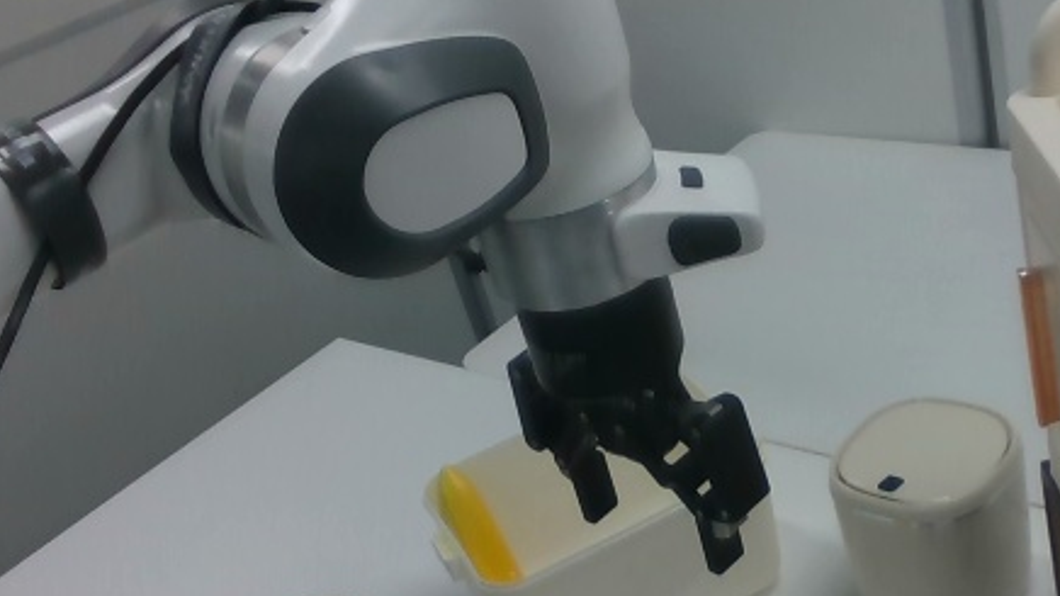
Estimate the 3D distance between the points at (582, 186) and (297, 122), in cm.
13.0
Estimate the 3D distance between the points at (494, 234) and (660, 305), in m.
0.086
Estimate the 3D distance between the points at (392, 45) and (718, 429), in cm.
23.4
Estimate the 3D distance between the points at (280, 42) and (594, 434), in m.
0.260
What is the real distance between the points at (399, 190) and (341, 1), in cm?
8.0
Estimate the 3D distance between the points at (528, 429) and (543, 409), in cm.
1.7
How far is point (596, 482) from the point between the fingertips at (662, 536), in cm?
4.8
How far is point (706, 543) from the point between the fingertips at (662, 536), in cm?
5.2
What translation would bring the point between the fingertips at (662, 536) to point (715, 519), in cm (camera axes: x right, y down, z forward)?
2.8, -1.3, -5.7
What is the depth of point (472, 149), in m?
0.566
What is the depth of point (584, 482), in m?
0.794
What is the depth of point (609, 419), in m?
0.733
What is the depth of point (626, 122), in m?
0.637
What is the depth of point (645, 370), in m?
0.689
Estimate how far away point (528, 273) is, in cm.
64.9
